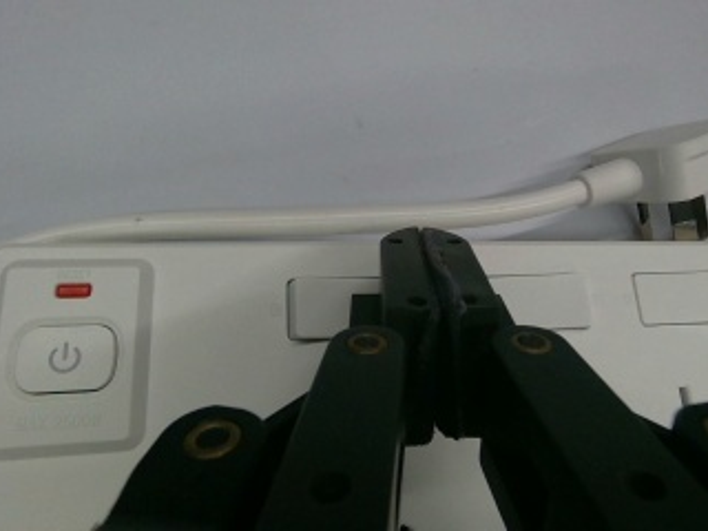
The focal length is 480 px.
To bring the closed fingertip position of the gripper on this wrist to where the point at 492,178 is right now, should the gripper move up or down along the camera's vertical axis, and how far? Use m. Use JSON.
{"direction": "up", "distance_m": 0.031}

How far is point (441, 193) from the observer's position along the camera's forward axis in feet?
0.49

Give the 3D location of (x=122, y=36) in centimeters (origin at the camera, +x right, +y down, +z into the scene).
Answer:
(-7.1, -7.1, 15.3)

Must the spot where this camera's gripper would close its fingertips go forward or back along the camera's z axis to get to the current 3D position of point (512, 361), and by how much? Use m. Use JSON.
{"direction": "back", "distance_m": 0.043}

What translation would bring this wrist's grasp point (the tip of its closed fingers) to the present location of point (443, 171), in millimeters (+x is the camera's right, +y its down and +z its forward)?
(11, -32, 43)

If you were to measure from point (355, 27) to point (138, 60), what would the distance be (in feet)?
0.23

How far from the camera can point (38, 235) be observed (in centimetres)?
12.5

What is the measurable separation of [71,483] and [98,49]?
123 millimetres

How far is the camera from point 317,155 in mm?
150

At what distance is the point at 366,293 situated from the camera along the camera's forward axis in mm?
108

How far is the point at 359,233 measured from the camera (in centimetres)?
12.9

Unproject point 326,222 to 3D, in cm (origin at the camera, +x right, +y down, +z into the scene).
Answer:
(-0.7, -1.1, 12.7)

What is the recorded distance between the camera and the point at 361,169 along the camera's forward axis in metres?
0.15

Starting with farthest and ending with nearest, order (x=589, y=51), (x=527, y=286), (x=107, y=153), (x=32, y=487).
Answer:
(x=589, y=51), (x=107, y=153), (x=527, y=286), (x=32, y=487)

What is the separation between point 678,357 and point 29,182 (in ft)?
0.59

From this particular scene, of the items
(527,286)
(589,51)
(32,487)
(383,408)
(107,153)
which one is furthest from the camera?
(589,51)

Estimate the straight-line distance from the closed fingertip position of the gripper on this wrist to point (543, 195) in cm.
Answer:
4.6

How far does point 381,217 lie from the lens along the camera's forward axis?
0.13m

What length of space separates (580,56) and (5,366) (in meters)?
0.20

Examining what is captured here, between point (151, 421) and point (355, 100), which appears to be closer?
point (151, 421)

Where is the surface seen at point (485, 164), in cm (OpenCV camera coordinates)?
(4.4, -3.3, 15.6)

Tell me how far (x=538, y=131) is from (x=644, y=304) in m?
0.07

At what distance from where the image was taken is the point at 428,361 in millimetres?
80

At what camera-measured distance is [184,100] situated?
0.15 m

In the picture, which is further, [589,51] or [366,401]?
[589,51]
